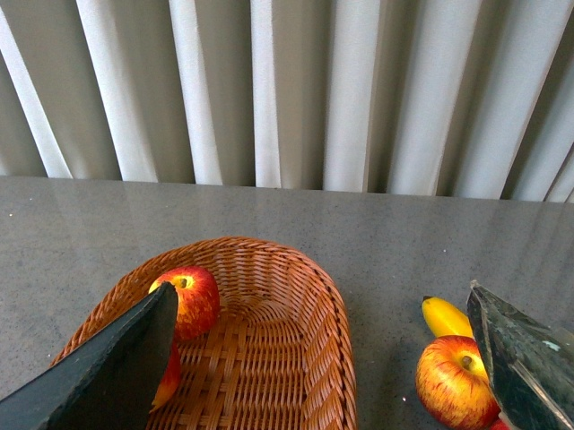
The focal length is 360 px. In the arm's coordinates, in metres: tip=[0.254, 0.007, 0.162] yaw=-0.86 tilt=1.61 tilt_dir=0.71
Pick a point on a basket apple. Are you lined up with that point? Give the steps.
Basket apple: at (190, 301)
Going straight down, the gripper lands: below the picture
Offset right in the picture ≈ -0.093 m
Offset up in the picture ≈ 0.183 m
Picture right, in the arm's axes = (cos(yaw), sin(yaw)) = (cos(-0.86), sin(-0.86)) = (0.652, -0.758)
Picture up, in the arm's axes = (-sin(yaw), cos(yaw)) = (0.758, 0.652)
Move = offset right × picture right + offset up × picture up = -0.093 × (0.652, -0.758) + 0.183 × (0.758, 0.652) = (0.078, 0.190) m
Target = tip + move = (0.254, 0.007) + (0.078, 0.190) = (0.332, 0.197) m
Length of the move = √(0.078² + 0.190²) = 0.205 m
Lined up (within 0.02 m)? 0.205 ≥ 0.02, so no
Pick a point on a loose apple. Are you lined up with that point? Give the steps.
Loose apple: at (453, 381)
Going straight down, the gripper lands: below the picture
Offset right in the picture ≈ 0.130 m
Offset up in the picture ≈ 0.110 m
Picture right, in the arm's axes = (cos(yaw), sin(yaw)) = (cos(-0.86), sin(-0.86)) = (0.652, -0.758)
Picture up, in the arm's axes = (-sin(yaw), cos(yaw)) = (0.758, 0.652)
Move = offset right × picture right + offset up × picture up = 0.130 × (0.652, -0.758) + 0.110 × (0.758, 0.652) = (0.168, -0.027) m
Target = tip + move = (0.254, 0.007) + (0.168, -0.027) = (0.422, -0.020) m
Length of the move = √(0.168² + (-0.027)²) = 0.170 m
Lined up (within 0.02 m)? 0.170 ≥ 0.02, so no
